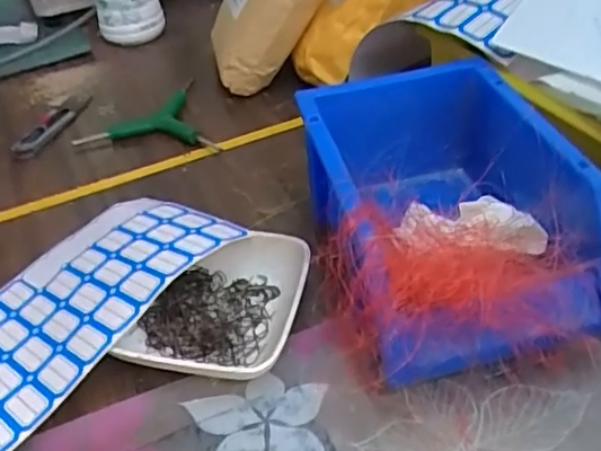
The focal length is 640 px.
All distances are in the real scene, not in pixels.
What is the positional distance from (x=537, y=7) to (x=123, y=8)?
0.416 metres

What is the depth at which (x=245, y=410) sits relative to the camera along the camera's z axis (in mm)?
308

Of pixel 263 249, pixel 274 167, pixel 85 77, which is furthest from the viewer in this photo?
pixel 85 77

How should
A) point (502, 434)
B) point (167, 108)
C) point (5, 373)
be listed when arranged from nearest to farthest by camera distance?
point (502, 434) < point (5, 373) < point (167, 108)

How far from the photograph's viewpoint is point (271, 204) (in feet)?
1.409

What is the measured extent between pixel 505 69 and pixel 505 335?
179 millimetres

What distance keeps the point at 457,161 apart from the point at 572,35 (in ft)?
0.341

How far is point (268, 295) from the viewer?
0.364 metres

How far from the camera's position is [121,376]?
32.1cm

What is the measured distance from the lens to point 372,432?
0.299m

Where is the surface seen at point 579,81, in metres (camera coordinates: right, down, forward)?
(0.160, -0.083, 0.369)

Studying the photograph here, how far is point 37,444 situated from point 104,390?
0.037 metres

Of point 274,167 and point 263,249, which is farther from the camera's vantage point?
point 274,167

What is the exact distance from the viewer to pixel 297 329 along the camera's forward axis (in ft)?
1.133

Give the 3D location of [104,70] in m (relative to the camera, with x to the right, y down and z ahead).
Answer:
(-0.195, -0.154, 0.629)

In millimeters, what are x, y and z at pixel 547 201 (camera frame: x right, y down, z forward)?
(119, -12, 312)

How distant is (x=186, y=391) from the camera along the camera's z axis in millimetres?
321

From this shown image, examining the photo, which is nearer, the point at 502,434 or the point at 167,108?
the point at 502,434

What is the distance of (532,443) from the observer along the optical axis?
0.945 feet

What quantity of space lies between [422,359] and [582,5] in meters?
0.256

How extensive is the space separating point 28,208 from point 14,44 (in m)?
0.313

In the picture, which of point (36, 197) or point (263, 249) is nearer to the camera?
point (263, 249)

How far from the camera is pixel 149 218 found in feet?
1.327
